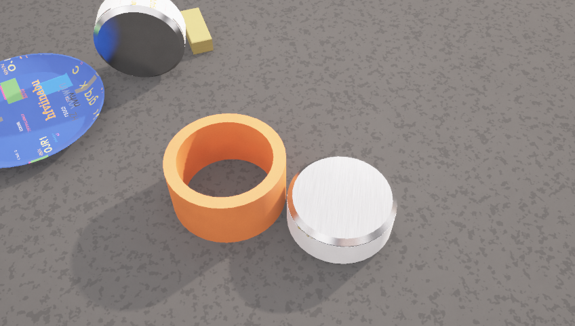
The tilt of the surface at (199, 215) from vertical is 0°.
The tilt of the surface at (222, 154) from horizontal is 90°.
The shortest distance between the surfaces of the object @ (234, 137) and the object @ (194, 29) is 14 centimeters.
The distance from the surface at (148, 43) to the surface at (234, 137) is 14 centimeters.
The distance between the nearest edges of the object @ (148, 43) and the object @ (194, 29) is 1 centimeter.
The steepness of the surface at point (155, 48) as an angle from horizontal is 90°.
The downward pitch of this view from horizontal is 51°.
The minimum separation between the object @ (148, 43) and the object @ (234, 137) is 11 centimeters.
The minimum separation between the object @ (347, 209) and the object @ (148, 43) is 18 centimeters.
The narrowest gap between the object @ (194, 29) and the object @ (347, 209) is 20 centimeters.
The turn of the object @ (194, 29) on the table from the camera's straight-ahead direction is 20°.
